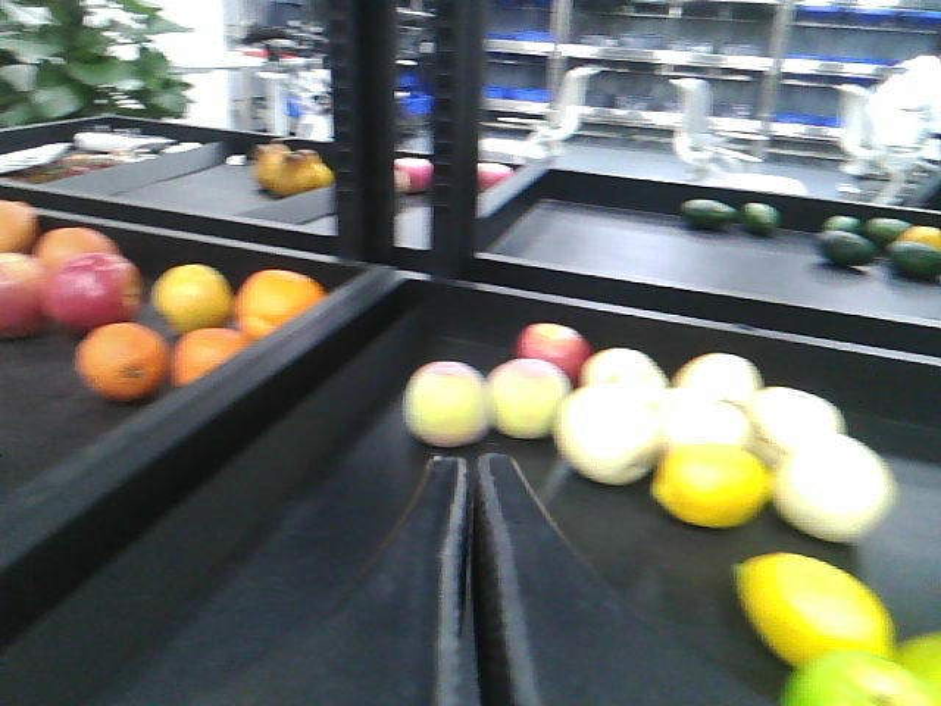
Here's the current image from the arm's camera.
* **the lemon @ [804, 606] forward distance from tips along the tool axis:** 241 mm
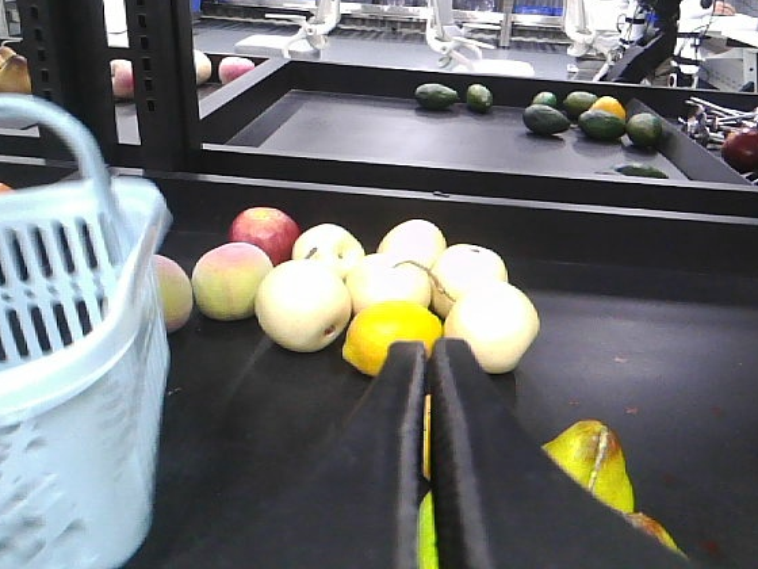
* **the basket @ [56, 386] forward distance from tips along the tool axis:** 156 mm
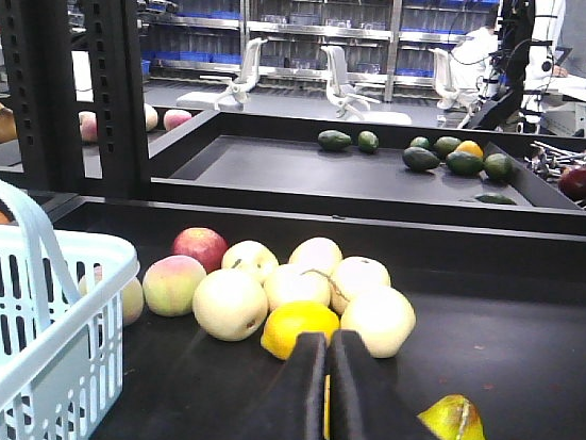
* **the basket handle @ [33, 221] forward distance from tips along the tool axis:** 217 mm
